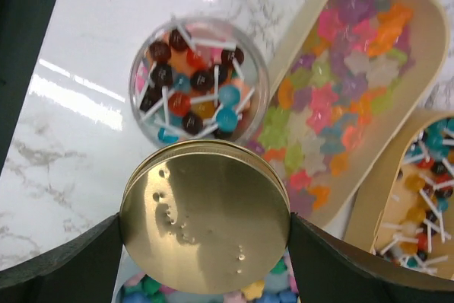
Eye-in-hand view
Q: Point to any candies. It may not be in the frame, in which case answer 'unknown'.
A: (196, 76)
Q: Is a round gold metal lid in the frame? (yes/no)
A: yes
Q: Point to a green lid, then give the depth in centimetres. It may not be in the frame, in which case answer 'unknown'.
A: unknown
